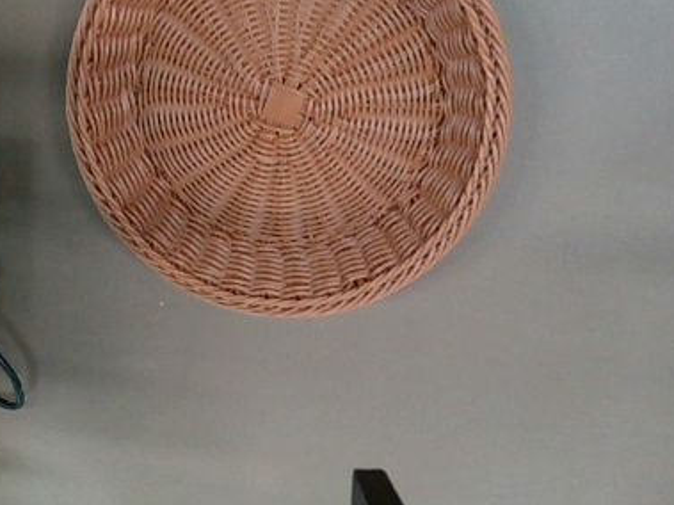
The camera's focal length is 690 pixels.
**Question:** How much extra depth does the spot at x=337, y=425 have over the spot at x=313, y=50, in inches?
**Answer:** It's 5.4 inches farther away.

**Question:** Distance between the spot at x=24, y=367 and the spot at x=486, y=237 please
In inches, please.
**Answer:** My estimate is 16.2 inches.

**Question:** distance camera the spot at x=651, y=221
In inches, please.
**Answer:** It's about 21.0 inches away.

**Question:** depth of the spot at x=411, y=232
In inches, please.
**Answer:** About 19.5 inches.

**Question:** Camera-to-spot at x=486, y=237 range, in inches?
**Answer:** Roughly 21.2 inches from the viewpoint.

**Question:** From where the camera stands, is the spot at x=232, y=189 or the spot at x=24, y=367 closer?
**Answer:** It looks like the spot at x=232, y=189 is nearer.

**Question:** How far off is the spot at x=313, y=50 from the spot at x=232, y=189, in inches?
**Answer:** They're about 4.6 inches apart.

